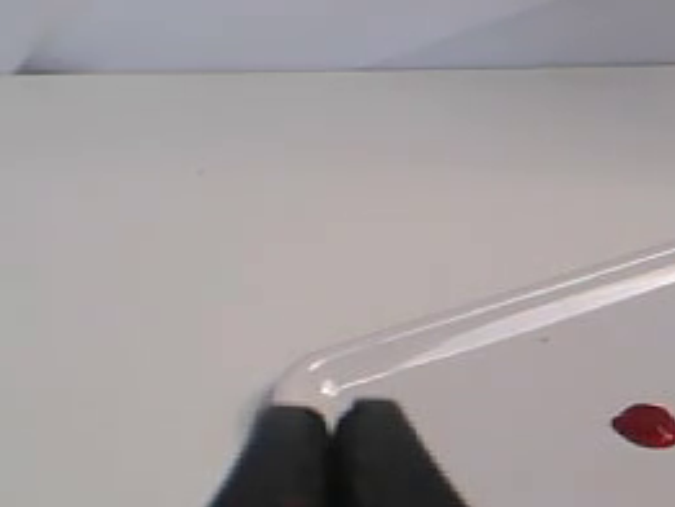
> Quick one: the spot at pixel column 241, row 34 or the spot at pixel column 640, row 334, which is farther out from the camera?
spot at pixel column 241, row 34
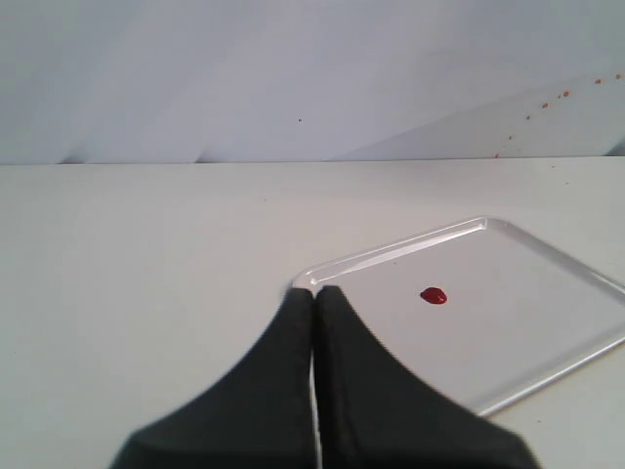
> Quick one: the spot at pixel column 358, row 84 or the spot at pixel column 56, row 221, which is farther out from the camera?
spot at pixel column 358, row 84
